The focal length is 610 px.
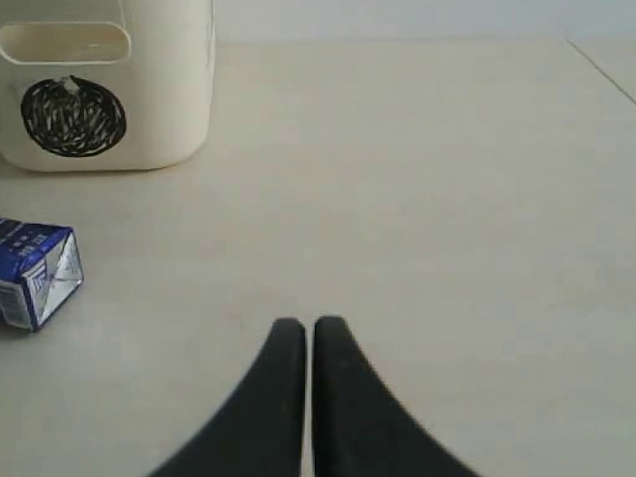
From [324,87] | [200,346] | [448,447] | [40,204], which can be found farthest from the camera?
[324,87]

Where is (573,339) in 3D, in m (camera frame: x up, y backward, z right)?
(-0.056, -0.349, 0.144)

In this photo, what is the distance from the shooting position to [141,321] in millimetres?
348

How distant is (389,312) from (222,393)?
107mm

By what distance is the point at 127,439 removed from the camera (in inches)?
11.55

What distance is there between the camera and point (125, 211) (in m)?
0.42

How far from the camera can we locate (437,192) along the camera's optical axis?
0.45 meters

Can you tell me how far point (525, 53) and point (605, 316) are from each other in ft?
1.28

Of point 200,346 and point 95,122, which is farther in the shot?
point 95,122

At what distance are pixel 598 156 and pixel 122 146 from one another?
37.6 centimetres

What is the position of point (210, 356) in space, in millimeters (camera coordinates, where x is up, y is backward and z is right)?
(-63, -331, -57)

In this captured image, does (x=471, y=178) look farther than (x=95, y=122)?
Yes

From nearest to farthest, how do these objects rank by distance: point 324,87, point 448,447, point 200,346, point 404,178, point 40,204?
point 448,447 → point 200,346 → point 40,204 → point 404,178 → point 324,87

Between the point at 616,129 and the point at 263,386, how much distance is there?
0.53 meters

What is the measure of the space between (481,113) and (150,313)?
35.3 cm

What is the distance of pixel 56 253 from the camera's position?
333mm

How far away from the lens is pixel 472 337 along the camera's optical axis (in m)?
0.35

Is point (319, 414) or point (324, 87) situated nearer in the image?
point (319, 414)

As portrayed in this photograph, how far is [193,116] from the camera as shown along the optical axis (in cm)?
45.1

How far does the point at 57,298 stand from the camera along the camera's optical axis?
344 mm

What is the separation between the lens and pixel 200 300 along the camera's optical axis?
362mm

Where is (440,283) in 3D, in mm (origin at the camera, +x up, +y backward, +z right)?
(-28, -380, 76)

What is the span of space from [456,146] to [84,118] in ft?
0.95
